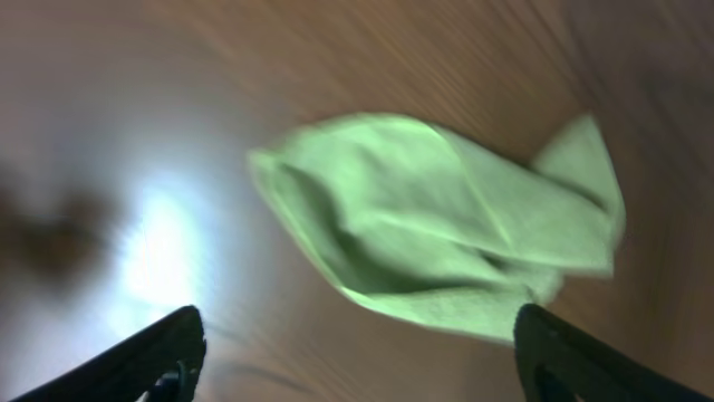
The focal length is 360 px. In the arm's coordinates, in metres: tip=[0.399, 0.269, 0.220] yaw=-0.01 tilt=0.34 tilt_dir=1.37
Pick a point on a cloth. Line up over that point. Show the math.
Cloth: at (444, 232)
Where the gripper would land: (337, 213)
Error right in the picture ~ 0.097 m
Error up in the picture ~ -0.019 m
Picture right, in the arm's axes = (cos(yaw), sin(yaw)) = (cos(-0.01), sin(-0.01)) = (1.000, -0.010)
Picture up, in the arm's axes = (-sin(yaw), cos(yaw)) = (0.010, 1.000)
Move = error right * picture right + error up * picture up = 0.097 * (1.000, -0.010) + (-0.019) * (0.010, 1.000) = (0.097, -0.020) m
Target = tip + move = (0.399, 0.269) + (0.097, -0.020) = (0.496, 0.249) m
Distance to move = sqrt(0.097**2 + (-0.020)**2) = 0.099 m
Lined up to begin with (within 0.02 m)? 0.099 >= 0.02, so no
